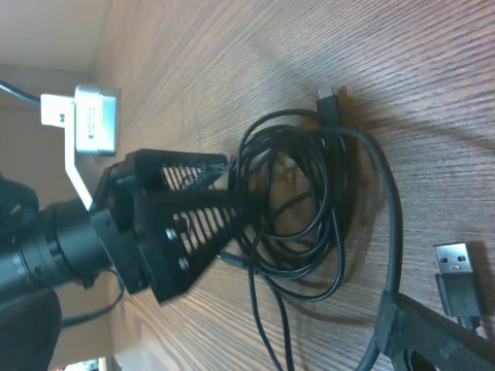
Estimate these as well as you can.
To get the USB plug over to the coil, would it have to go right or left in the image?
Answer: left
gripper goes 20 mm forward, fingertips short of the USB plug? Answer yes or no.
Answer: yes
To reach the USB plug in this image, which way should the coil go vertically?
Answer: down
